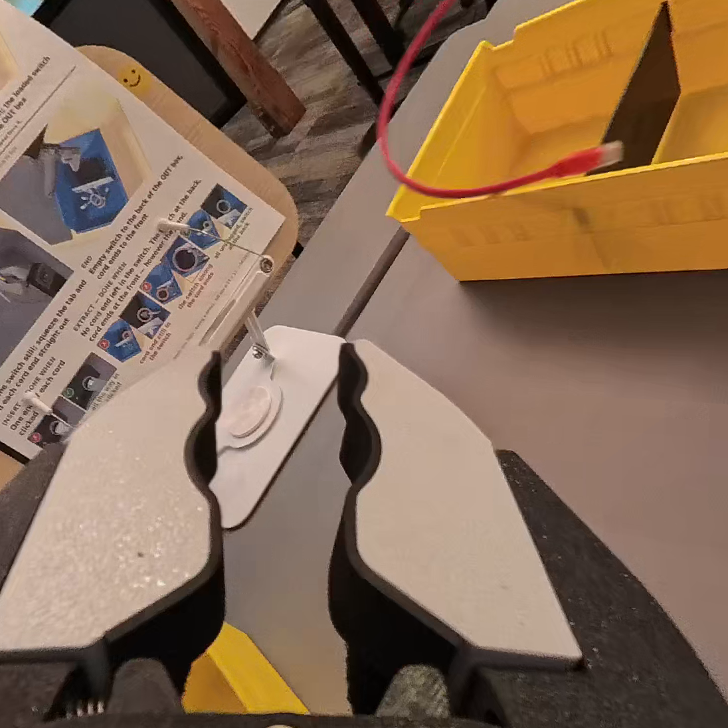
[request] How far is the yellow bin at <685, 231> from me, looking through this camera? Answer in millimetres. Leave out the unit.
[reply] 366
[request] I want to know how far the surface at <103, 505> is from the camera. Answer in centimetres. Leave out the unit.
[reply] 7.5
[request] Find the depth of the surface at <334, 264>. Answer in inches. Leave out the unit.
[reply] 26.0
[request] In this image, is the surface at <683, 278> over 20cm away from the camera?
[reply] Yes
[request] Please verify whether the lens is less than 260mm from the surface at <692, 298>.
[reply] No
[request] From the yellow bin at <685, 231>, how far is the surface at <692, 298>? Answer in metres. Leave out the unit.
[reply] 0.047
